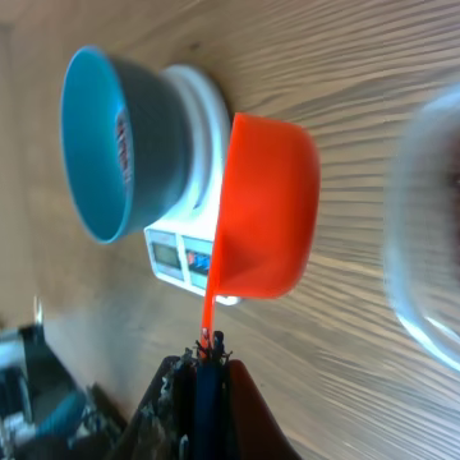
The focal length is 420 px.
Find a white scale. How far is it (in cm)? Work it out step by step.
Location: (182, 234)
Edge pixels: (176, 285), (199, 70)
Span in pixels = sqrt((199 - 176)**2 + (285 - 70)**2) = 216 px
Real span ~ 22.1 cm
Distance from the camera = focal length * real span / span in pixels = 420 * 22.1 / 216 = 43.0 cm
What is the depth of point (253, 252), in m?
0.124
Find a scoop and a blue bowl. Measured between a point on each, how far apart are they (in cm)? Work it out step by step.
Scoop: at (268, 197), depth ~ 12.3 cm
Blue bowl: at (147, 116), depth ~ 30.7 cm
Offset across the image ~ 9.9 cm
Depth offset = 30.7 - 12.3 = 18.4 cm
Distance = sqrt(offset across the image**2 + depth offset**2) = sqrt(9.9**2 + 18.4**2) = 20.9 cm
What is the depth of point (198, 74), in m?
0.365
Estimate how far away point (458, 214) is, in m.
0.186
